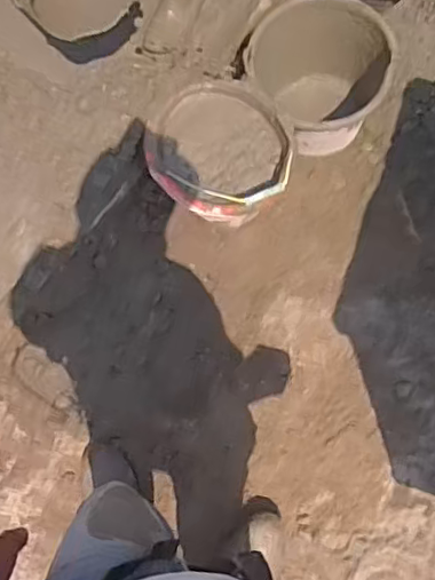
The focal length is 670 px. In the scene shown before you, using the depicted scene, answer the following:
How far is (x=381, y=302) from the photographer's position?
1.382 m

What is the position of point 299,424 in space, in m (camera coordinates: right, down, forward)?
(0.164, 0.272, 1.315)

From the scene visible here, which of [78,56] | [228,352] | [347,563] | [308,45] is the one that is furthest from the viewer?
[78,56]

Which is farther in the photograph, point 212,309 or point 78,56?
point 78,56

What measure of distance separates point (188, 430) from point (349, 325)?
0.395m

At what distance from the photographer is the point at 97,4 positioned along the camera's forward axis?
1.597 m

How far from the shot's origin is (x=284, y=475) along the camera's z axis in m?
1.294

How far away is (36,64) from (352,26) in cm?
81.7

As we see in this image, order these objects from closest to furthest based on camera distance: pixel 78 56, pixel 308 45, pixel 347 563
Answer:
pixel 347 563 < pixel 308 45 < pixel 78 56

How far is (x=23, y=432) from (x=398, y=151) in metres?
1.019

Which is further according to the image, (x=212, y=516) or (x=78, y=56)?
(x=78, y=56)

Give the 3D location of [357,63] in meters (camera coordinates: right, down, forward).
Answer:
(0.313, -0.501, 1.502)

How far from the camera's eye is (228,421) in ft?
4.359

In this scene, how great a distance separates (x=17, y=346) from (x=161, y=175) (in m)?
0.437

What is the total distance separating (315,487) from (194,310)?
433 mm

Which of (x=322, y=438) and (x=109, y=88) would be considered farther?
(x=109, y=88)

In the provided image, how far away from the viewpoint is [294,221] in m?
1.453

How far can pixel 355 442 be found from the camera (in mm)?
1301

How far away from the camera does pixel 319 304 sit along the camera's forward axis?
138.4 cm

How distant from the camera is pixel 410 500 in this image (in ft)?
4.177

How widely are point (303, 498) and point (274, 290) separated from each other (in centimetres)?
42.9

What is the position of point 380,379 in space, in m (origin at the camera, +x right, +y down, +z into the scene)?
(0.333, 0.183, 1.337)

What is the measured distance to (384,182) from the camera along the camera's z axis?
1.512 m
